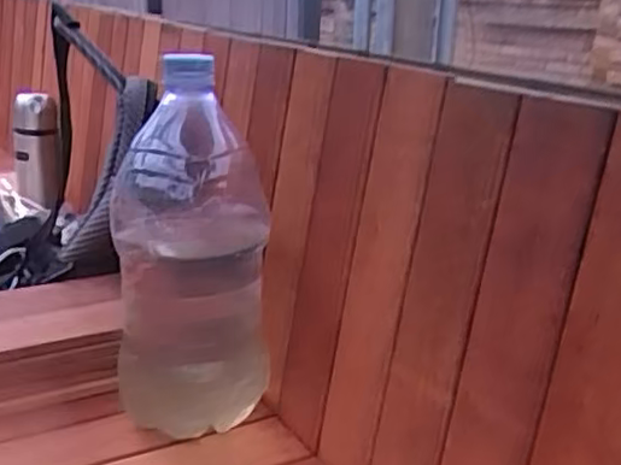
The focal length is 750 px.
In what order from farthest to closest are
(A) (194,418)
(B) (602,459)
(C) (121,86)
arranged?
1. (C) (121,86)
2. (A) (194,418)
3. (B) (602,459)

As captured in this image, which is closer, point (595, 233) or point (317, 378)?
point (595, 233)

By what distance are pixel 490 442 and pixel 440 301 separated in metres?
0.095

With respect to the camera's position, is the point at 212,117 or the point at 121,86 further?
the point at 121,86

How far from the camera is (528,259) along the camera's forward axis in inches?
17.21

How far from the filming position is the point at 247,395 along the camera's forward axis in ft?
2.052

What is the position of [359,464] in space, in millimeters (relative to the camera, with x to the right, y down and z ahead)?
(38, 179, 579)

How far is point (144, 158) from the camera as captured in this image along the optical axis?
0.575 m

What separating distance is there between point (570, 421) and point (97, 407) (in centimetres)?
43.6

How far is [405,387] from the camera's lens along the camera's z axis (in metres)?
0.529

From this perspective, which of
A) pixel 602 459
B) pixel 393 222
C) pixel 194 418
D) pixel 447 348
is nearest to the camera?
pixel 602 459

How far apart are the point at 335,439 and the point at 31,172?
2.550 feet

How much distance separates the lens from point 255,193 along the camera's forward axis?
25.98 inches

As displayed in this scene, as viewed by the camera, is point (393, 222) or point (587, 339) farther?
point (393, 222)

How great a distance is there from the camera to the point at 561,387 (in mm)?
414

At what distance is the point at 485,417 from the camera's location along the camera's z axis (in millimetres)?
467

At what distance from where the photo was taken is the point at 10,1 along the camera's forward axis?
61.26 inches

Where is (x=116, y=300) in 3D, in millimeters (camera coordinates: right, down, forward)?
(-197, 69, 763)

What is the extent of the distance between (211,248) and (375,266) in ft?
0.415

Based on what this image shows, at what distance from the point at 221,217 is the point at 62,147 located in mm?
611

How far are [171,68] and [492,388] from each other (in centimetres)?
33.1

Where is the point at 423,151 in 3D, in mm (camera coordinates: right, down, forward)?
(77, -55, 512)

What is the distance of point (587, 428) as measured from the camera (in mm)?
399
